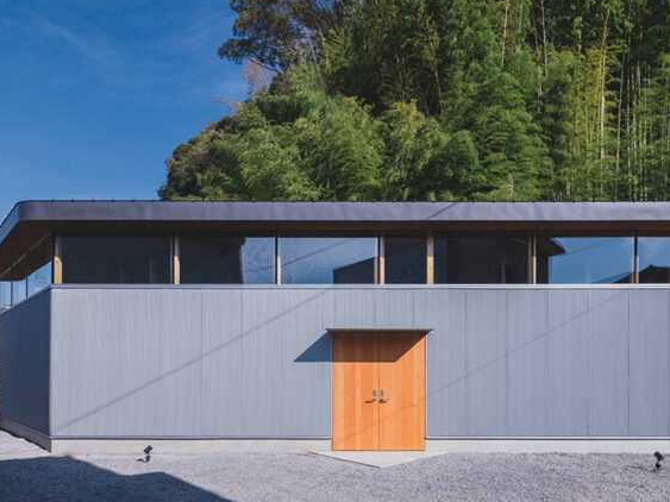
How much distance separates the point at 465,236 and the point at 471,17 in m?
7.84

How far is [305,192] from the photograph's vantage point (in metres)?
11.8

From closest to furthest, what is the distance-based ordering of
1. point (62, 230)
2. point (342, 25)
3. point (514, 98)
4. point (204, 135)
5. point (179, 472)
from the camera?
1. point (179, 472)
2. point (62, 230)
3. point (514, 98)
4. point (342, 25)
5. point (204, 135)

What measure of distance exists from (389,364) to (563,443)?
2.54m

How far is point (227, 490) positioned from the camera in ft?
18.1

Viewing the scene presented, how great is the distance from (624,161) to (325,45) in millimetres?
9726

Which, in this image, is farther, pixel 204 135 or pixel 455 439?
pixel 204 135

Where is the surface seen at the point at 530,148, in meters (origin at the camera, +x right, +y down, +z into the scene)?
(4.11, -2.16, 11.19)

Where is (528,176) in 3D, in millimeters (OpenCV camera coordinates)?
(4072, -1558, 11125)

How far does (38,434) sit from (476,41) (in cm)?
1175

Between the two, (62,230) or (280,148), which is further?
(280,148)

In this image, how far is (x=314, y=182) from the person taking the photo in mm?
12245

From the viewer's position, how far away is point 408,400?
23.6 feet

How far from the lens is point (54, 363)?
760cm

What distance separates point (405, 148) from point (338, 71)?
5.69 m

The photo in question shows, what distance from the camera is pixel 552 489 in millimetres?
5317

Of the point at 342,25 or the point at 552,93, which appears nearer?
the point at 552,93

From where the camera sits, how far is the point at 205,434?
288 inches

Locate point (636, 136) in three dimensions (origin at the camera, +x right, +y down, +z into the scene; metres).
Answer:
(6.81, -2.60, 11.83)

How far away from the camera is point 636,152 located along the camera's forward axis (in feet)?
37.5

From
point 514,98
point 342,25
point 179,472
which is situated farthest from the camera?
point 342,25

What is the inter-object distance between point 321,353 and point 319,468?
1.52 metres

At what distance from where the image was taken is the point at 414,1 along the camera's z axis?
14396 mm
